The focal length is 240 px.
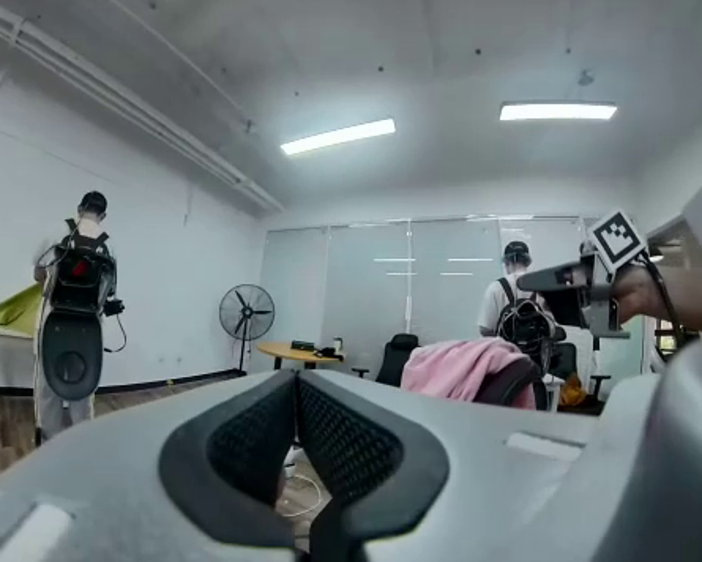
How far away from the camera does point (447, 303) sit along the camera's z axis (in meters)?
2.872

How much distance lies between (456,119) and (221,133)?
3364 millimetres

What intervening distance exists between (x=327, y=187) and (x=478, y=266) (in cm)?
244.3

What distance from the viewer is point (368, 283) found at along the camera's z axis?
10.391 feet

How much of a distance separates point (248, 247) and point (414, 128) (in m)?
3.184

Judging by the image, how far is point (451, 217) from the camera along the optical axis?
118.30 inches

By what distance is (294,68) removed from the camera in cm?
211.7

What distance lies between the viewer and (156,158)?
197.9 centimetres

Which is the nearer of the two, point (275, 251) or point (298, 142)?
point (298, 142)

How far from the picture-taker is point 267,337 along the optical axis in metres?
3.449

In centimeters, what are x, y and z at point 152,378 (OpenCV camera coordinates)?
(-227.1, 124.8, 212.4)

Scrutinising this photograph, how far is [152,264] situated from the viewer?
82.24 inches

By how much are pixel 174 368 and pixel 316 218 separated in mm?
2942

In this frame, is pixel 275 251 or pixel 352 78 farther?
pixel 275 251

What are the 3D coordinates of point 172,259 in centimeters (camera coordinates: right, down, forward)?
(-213.4, -22.4, 234.6)

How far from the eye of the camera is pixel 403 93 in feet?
8.367

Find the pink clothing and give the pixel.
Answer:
[463,368]
